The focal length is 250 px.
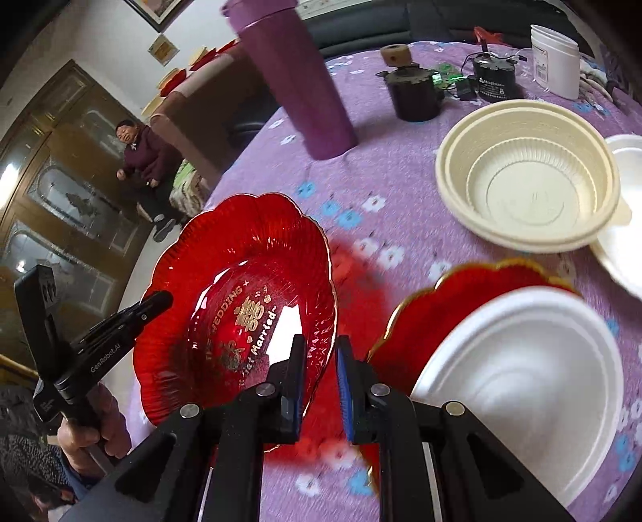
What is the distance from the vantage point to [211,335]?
0.211 metres

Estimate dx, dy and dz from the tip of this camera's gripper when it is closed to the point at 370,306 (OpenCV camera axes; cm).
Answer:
(3.8, -1.5, 4.4)

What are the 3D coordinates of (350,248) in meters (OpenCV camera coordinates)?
(0.028, -0.023, 0.200)

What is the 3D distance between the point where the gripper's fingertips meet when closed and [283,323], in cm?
5.5

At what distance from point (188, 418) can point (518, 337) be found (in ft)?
0.489

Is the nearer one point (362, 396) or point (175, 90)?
point (362, 396)

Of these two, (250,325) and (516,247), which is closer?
(516,247)

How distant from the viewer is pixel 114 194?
6.660 ft

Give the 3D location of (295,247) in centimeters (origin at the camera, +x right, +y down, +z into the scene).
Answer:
(-1.5, -2.1, 17.8)

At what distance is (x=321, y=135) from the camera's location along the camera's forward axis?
0.756 ft

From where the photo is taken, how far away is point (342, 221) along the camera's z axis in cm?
21.4

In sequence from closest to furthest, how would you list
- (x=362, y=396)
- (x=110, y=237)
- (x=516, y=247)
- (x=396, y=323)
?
(x=362, y=396) → (x=516, y=247) → (x=396, y=323) → (x=110, y=237)

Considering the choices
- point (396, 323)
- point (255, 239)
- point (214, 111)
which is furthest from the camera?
point (214, 111)

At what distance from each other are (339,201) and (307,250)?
0.084 meters

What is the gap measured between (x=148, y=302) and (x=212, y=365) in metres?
0.085

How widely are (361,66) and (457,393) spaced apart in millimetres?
536

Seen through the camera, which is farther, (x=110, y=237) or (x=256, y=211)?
(x=110, y=237)

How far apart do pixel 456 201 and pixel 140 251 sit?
326.2 cm

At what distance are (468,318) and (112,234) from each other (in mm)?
3221

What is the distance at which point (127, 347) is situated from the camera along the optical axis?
0.143m

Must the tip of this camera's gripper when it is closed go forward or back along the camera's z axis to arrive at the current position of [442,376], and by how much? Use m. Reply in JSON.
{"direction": "back", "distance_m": 0.033}

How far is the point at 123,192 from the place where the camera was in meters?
2.135

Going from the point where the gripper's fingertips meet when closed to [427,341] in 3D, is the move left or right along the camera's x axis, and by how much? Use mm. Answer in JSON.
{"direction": "right", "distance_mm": 69}

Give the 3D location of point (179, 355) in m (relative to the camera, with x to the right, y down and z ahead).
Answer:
(-0.138, 0.080, 0.212)

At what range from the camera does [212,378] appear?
0.195 m

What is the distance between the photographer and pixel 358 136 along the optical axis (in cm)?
25.3

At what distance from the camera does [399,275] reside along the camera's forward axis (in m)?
0.172
